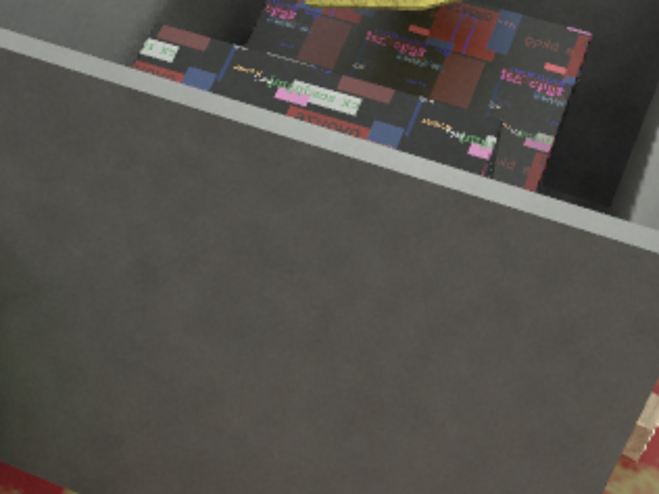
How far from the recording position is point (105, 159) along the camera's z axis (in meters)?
0.356

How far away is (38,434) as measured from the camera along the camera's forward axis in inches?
17.97

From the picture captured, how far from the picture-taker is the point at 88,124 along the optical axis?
1.149 feet

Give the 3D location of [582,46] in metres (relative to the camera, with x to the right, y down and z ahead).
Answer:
(0.151, -0.119, 0.621)

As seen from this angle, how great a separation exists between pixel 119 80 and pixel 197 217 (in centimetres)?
5.3

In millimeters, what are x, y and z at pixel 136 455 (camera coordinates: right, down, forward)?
(-84, 91, 440)

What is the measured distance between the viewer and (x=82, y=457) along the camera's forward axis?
17.88 inches

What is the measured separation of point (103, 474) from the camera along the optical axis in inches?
17.93

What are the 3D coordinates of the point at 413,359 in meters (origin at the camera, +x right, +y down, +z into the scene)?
(0.029, 0.039, 0.356)

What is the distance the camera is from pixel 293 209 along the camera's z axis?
1.115 ft

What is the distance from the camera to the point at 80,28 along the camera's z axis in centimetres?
49.6

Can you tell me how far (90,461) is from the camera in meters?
0.454

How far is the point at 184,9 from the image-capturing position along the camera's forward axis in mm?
609
